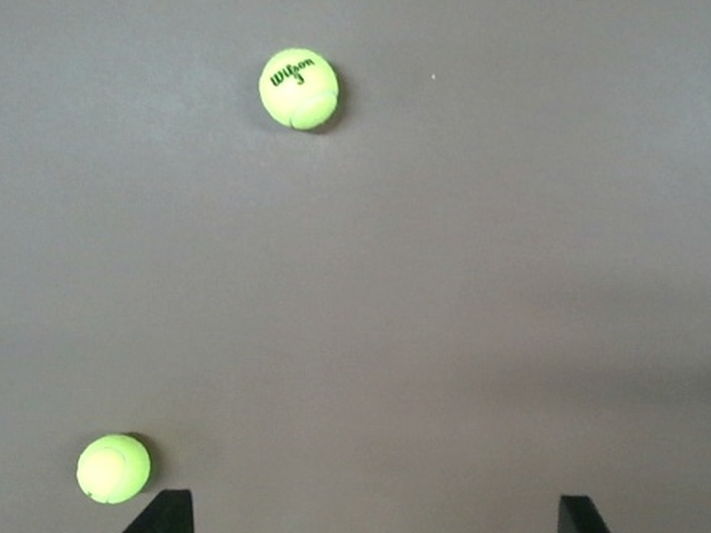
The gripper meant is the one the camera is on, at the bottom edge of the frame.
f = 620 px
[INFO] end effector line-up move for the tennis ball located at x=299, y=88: left by 90mm; up by 207mm
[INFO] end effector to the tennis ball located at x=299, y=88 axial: 384mm
